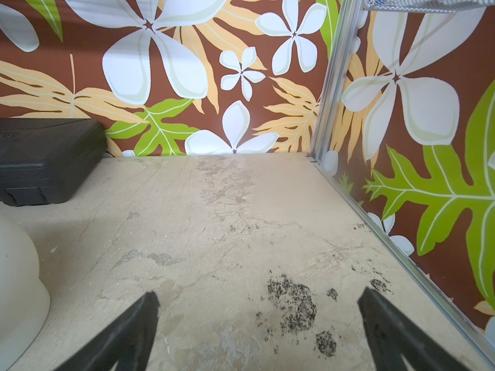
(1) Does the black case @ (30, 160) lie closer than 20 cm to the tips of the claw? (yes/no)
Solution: no
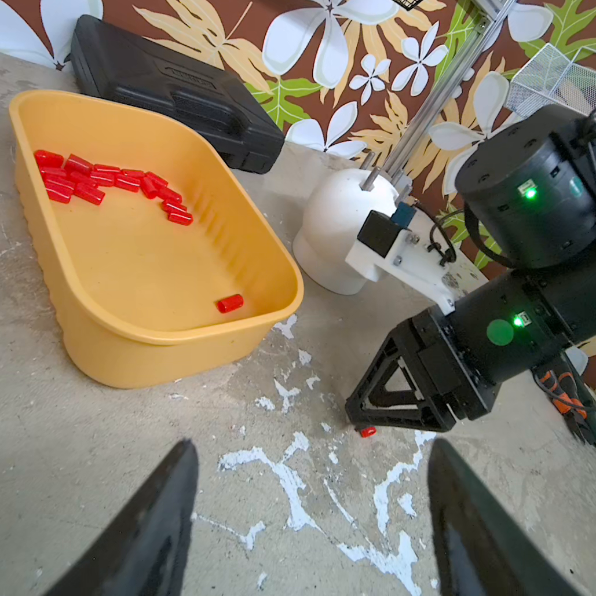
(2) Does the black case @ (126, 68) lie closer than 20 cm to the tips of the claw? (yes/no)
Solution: no
